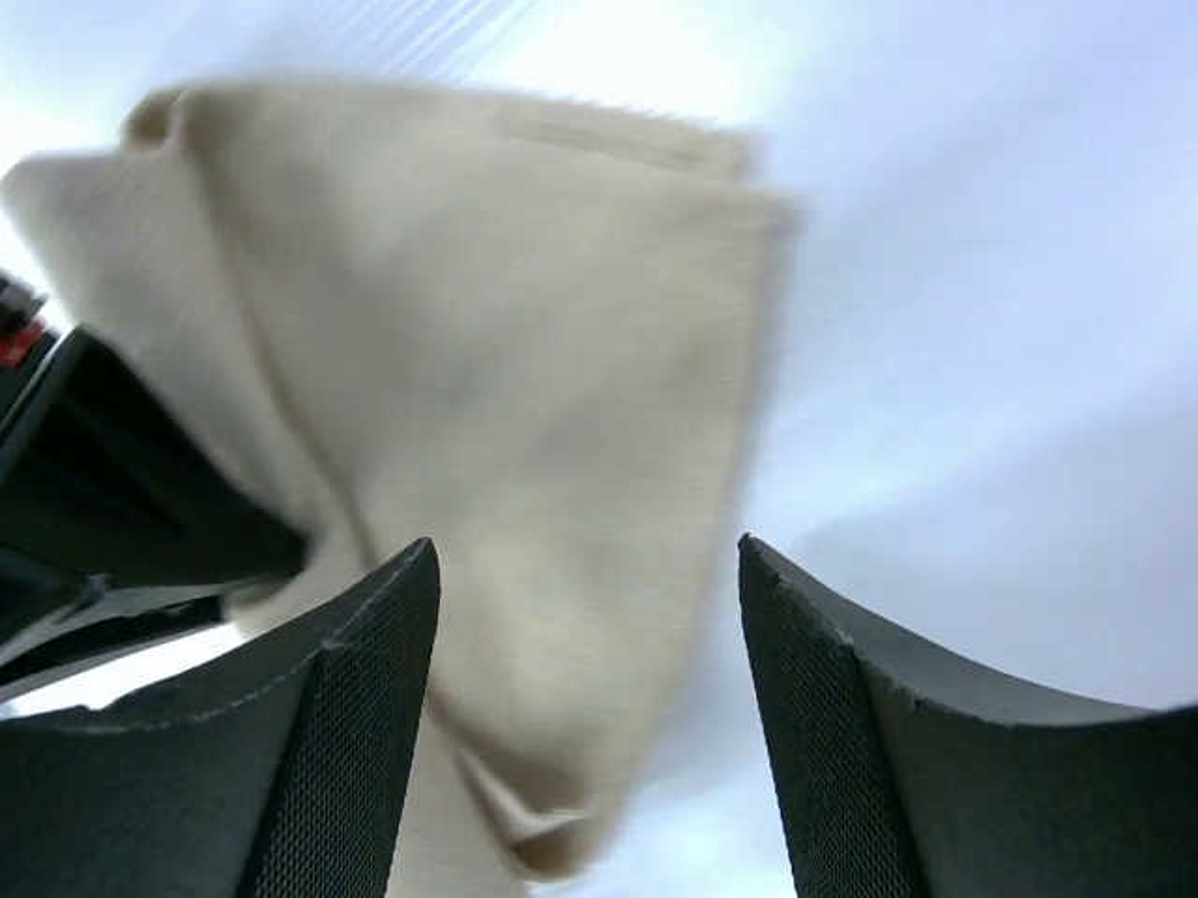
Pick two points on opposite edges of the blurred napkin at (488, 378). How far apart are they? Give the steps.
Physical size ~ 19.1 cm
Endpoints: (321, 78), (671, 706)
Size in the image = sqrt((671 - 321)**2 + (706 - 78)**2) = 719 px
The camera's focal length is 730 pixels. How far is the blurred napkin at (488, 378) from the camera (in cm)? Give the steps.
Distance from the camera = focal length * physical size / size in the image = 730 * 19.1 / 719 = 19.4 cm
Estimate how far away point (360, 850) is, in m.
0.100
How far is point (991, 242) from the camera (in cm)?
15.0
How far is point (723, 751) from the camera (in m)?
0.195
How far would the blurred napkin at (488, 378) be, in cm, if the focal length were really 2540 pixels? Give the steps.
Distance from the camera = focal length * physical size / size in the image = 2540 * 19.1 / 719 = 67.5 cm
